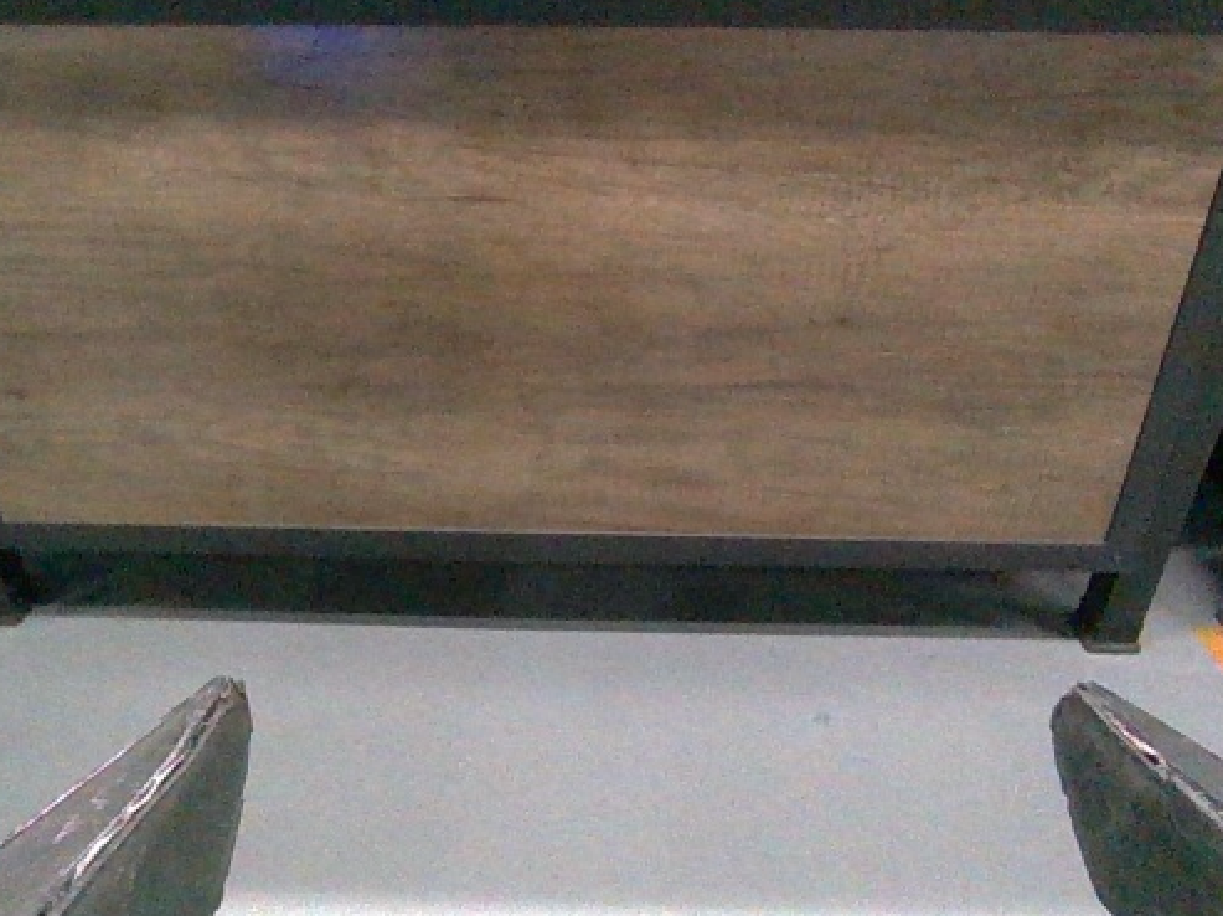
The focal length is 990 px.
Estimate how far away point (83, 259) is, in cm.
73.0
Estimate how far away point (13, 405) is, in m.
0.799
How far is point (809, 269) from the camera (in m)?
0.718
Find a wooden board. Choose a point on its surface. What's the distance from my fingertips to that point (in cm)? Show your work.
Where the fingertips would meet: at (640, 717), depth ~ 10.0 cm
Wooden board: at (780, 284), depth ~ 72.6 cm
Forward = object depth - fingertip depth = 72.6 - 10.0 = 62.6 cm
Right of the fingertips ~ 15.2 cm
Down from the fingertips ~ -17.8 cm
Straight-line distance = sqrt(forward**2 + right**2 + down**2) = sqrt(62.6**2 + 15.2**2 + (-17.8)**2) = 66.8 cm
